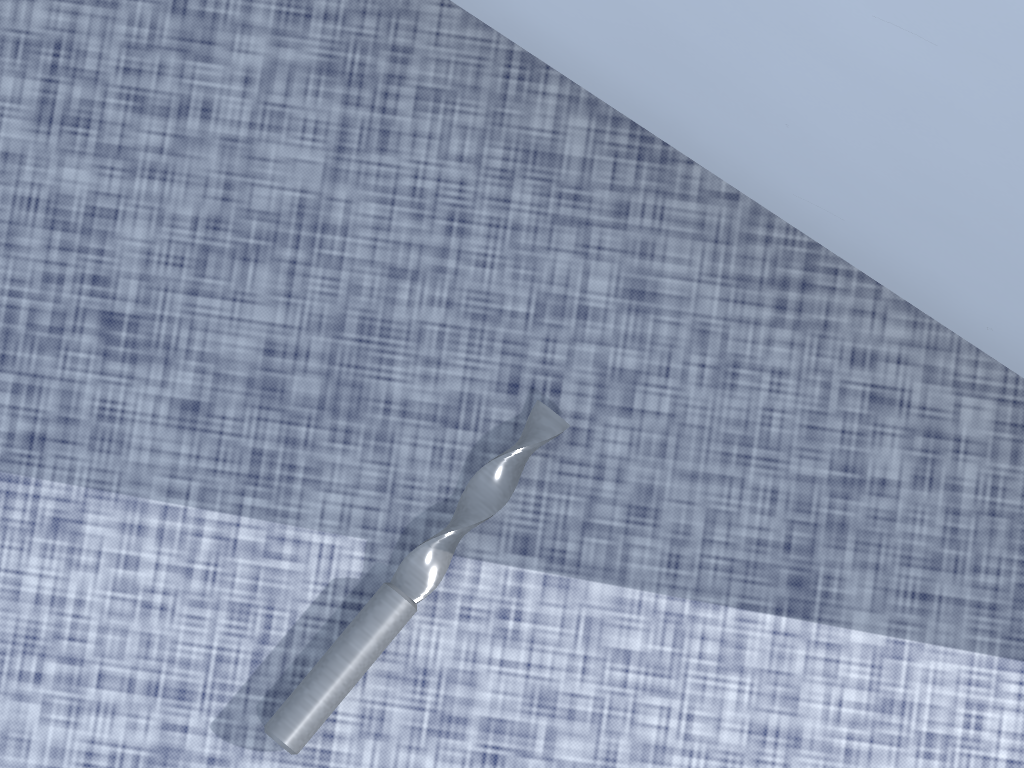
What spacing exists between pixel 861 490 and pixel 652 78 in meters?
0.100

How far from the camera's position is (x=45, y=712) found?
2.111ft

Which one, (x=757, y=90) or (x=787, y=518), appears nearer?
(x=757, y=90)

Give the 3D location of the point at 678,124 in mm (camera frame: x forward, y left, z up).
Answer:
(643, -35, 54)

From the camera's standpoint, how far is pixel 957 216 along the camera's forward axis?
57.7cm

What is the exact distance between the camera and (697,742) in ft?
2.110

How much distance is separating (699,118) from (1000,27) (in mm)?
161

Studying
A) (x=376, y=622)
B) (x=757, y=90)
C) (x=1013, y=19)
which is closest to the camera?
(x=1013, y=19)

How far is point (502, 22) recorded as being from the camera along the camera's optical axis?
2.156 feet

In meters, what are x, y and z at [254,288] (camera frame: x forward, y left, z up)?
(0.658, 0.055, 0.020)

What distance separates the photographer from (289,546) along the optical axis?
649 mm

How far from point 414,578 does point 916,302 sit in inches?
4.77

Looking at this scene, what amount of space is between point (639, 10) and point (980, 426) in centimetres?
13.0

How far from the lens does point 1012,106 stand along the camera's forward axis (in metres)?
0.501

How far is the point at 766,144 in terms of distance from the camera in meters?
0.614

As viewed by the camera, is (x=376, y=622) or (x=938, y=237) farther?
(x=376, y=622)

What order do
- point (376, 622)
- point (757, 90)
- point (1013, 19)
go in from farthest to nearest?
point (376, 622) > point (757, 90) > point (1013, 19)

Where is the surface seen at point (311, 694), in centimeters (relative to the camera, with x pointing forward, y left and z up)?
(63.5, 4.1, -6.4)

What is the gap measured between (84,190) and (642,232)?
0.120 meters

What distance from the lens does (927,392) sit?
65.5cm

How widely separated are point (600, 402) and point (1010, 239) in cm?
11.6

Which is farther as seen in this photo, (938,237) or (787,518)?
(787,518)

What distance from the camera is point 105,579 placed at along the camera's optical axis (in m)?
0.648
